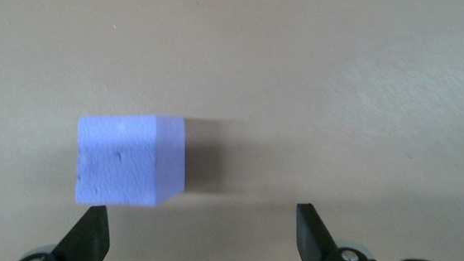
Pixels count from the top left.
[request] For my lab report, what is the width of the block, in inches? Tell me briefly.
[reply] Approximately 3.1 inches.
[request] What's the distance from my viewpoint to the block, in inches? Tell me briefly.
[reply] Estimated at 8.3 inches.
